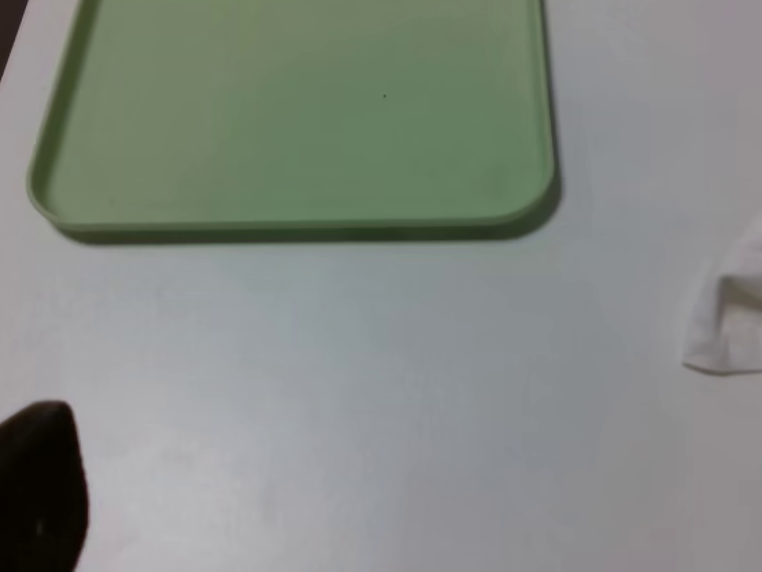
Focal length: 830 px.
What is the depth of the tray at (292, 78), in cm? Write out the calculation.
True span ≈ 24.3 cm
Edges: (59, 78), (547, 78)
Apparent span = 547 - 59 = 488 px
Distance from the camera = focal length × true span / apparent span = 830 × 24.3 / 488 = 41.3 cm
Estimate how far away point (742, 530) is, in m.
0.10
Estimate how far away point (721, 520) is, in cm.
11.0
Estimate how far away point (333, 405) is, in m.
0.34
